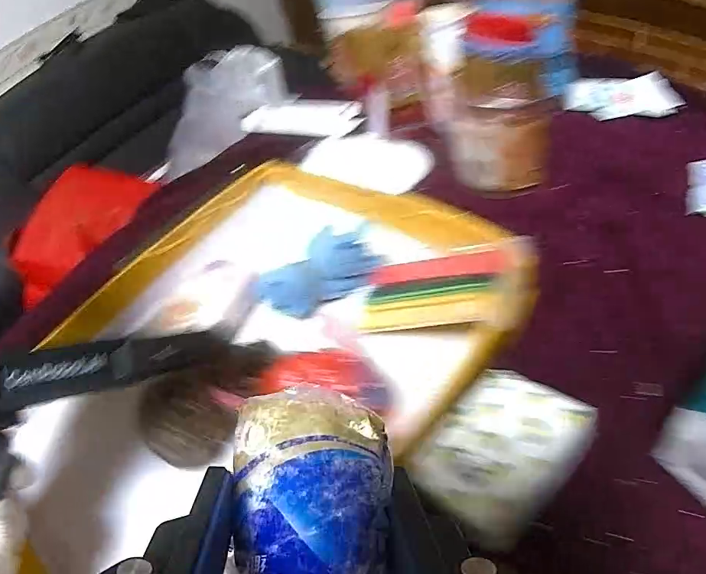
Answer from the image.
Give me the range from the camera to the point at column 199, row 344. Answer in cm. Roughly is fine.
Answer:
20 cm
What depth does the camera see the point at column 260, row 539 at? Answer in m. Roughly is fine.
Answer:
0.09 m
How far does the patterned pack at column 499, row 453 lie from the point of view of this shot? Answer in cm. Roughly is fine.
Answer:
19 cm
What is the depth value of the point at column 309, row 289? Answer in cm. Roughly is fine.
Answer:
28 cm
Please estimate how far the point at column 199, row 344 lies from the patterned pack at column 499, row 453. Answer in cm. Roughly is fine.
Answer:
14 cm
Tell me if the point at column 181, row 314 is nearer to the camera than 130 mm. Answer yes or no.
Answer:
No
